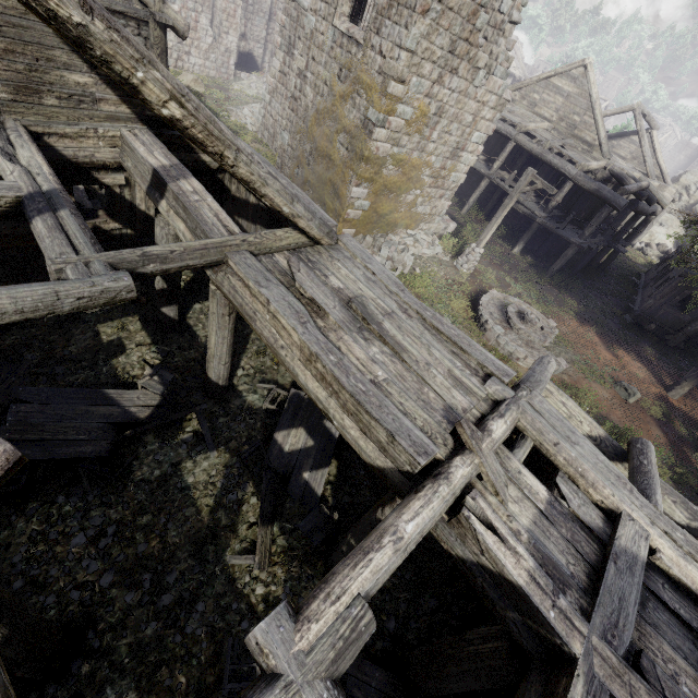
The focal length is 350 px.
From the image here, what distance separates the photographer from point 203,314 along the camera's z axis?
10055 millimetres

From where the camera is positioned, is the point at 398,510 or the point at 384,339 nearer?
the point at 398,510

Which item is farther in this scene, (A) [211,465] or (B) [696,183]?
(B) [696,183]

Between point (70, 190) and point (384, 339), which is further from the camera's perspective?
point (70, 190)

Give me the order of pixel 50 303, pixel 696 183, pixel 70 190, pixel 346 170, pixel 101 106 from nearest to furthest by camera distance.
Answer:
pixel 50 303
pixel 101 106
pixel 70 190
pixel 346 170
pixel 696 183

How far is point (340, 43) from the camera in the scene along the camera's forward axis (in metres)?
12.2

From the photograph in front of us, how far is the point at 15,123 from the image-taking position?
6133 millimetres

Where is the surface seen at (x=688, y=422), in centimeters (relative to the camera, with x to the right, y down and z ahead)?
(1325, 287, 1361)

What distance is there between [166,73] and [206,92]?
948 inches

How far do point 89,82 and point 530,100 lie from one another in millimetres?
23595

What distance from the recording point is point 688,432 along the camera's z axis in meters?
13.1

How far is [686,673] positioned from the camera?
3643 mm

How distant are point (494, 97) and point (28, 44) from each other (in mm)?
13921

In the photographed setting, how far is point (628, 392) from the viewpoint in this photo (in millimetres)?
13266

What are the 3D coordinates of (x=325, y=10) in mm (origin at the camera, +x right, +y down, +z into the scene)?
(-843, -12174, 12547)

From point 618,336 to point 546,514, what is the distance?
16943mm

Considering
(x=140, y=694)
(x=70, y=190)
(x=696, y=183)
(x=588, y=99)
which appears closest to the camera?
(x=140, y=694)

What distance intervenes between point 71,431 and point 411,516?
7234 millimetres

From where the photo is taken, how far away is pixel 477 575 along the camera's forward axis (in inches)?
155

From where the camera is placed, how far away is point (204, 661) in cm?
581

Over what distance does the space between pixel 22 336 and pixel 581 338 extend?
65.6ft

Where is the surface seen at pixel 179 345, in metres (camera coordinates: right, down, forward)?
(-4.57, -0.10, 9.41)

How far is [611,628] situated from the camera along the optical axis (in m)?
3.55
